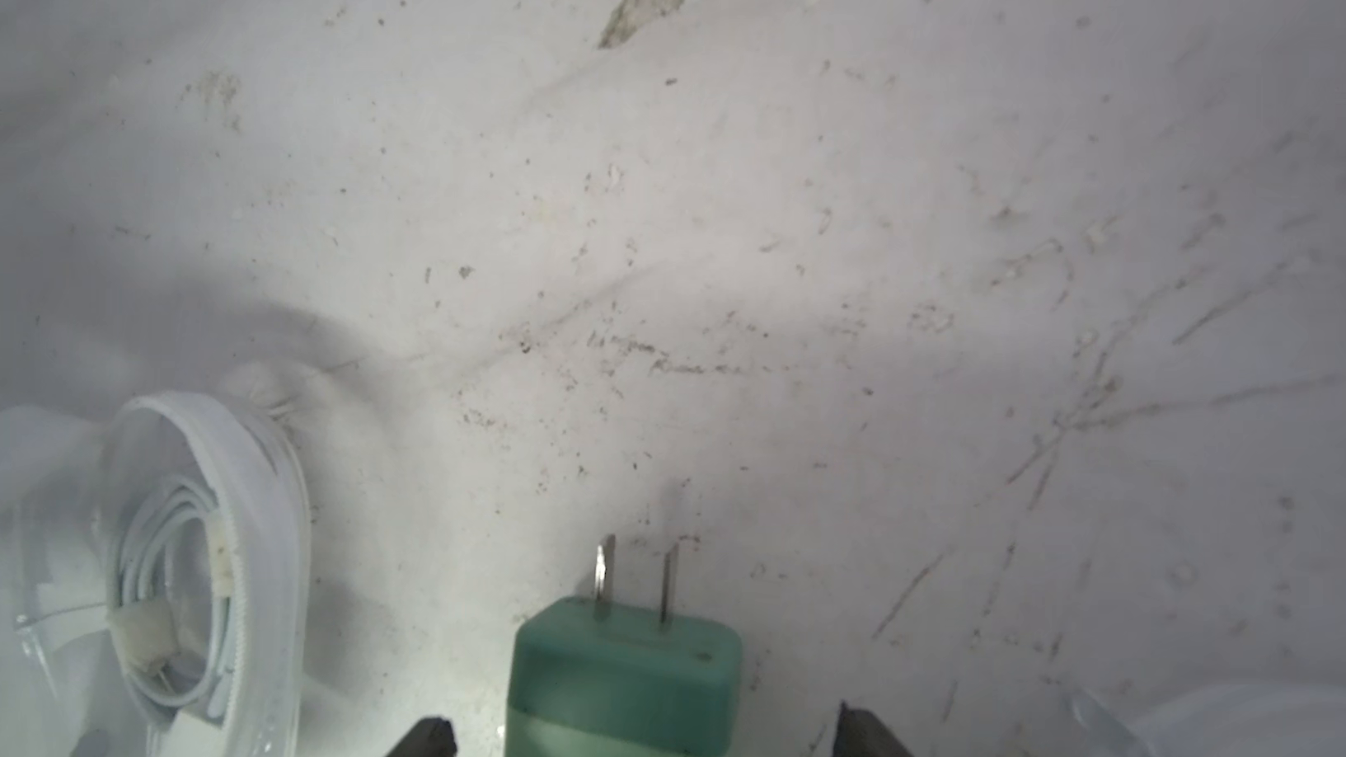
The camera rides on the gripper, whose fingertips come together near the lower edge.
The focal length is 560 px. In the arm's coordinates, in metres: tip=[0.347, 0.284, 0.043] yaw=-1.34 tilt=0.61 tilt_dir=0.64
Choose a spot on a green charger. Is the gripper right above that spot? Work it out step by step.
Green charger: pixel (620, 751)
Going straight down, the gripper lands at: (645, 740)
Offset right in the image: about -0.005 m
Offset up in the image: about -0.002 m
Image right, in the arm's axes = (cos(yaw), sin(yaw)) = (cos(-1.34), sin(-1.34)) = (0.229, -0.973)
Image up, in the arm's axes = (-sin(yaw), cos(yaw)) = (0.973, 0.229)
Move = offset right * image right + offset up * image up = -0.005 * (0.229, -0.973) + (-0.002) * (0.973, 0.229) = (-0.003, 0.004) m
Target = tip + move = (0.347, 0.284) + (-0.003, 0.004) = (0.344, 0.288) m
Length of the move = sqrt((-0.003)^2 + 0.004^2) = 0.005 m
Lined up (within 0.02 m)? 0.005 < 0.02, so yes
